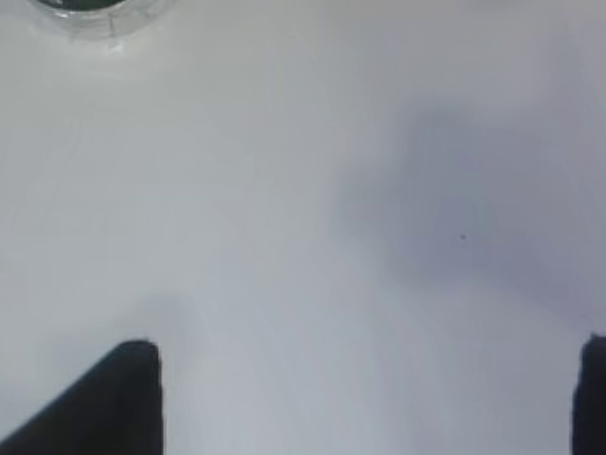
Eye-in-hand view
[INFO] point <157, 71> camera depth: 31.5 centimetres.
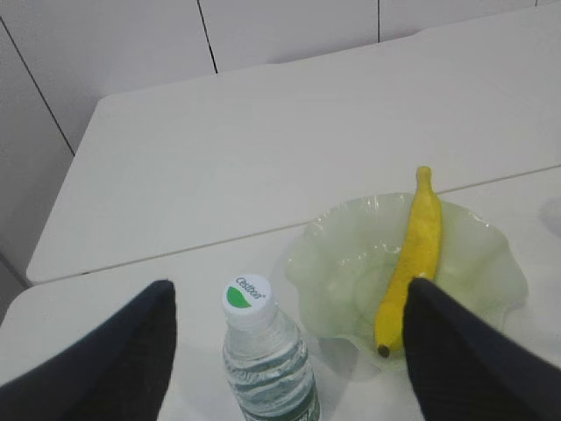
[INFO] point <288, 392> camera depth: 28.7 centimetres.
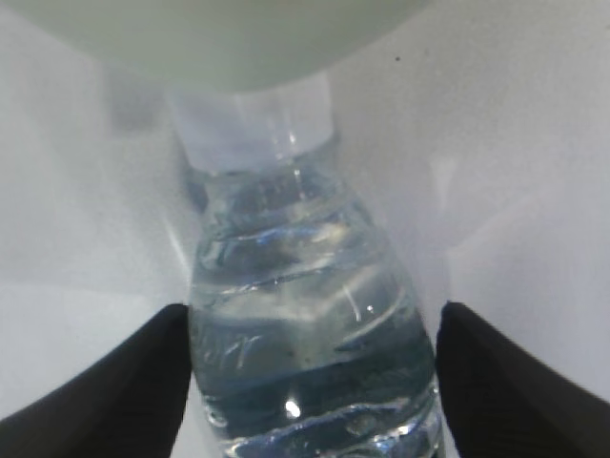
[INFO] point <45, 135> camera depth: 12.0 centimetres.
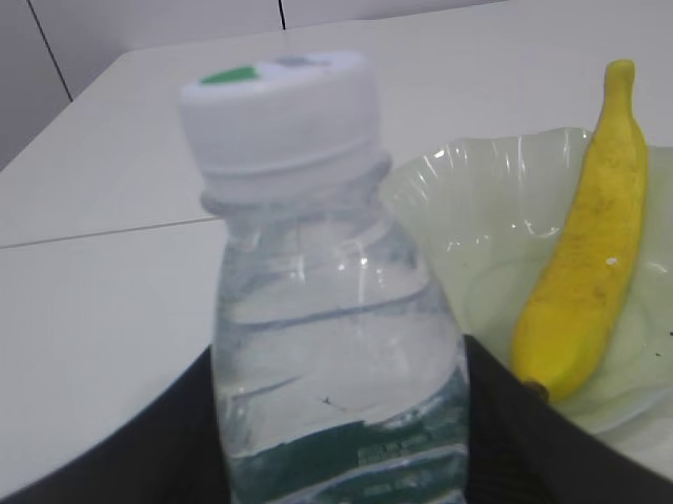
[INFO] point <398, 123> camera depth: 51.6 centimetres.
